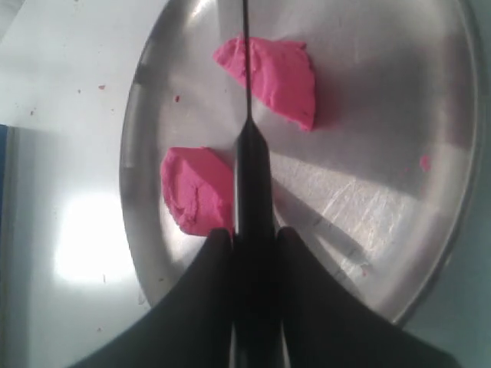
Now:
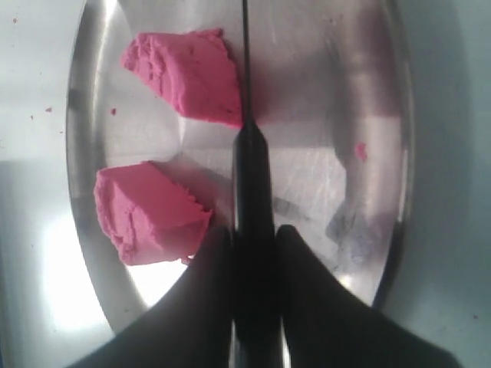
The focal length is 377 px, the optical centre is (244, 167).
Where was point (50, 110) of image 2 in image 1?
[103, 87]
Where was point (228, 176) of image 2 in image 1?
[291, 170]
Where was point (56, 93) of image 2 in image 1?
[113, 73]
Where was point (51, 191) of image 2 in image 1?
[90, 162]
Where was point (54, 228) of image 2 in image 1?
[87, 198]
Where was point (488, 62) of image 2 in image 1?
out of view
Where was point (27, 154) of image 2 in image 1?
[67, 125]
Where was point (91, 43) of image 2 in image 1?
[169, 34]
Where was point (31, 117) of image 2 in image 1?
[79, 91]
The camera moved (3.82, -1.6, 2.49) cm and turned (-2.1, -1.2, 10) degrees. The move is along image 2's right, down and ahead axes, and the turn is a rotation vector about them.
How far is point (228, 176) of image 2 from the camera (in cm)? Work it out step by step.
In image 1: (291, 170)
Lens distortion: small
With the camera's turn undone = (291, 170) rotated by (2.1, 1.2, -10) degrees = (298, 147)
Parallax in x = 298 - 228 = 70 px
Pixels from centre = 298 - 244 = 54 px
Depth = (focal length * move right - pixels from centre * move ahead) / parallax = (377 * 3.82 - 54 * 2.49) / 70 = (1440.14 - 134.46) / 70 = 1305.68 / 70 = 18.7 cm
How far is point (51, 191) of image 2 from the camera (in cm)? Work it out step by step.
In image 1: (90, 162)
Lens distortion: small
With the camera's turn undone = (90, 162) rotated by (2.1, 1.2, -10) degrees = (99, 174)
Parallax in x = 99 - 51 = 48 px
Pixels from centre = 99 - 244 = -145 px
Depth = (focal length * move right - pixels from centre * move ahead) / parallax = (377 * 3.82 - (-145) * 2.49) / 48 = (1440.14 - (-361.05)) / 48 = 1801.19 / 48 = 37.5 cm
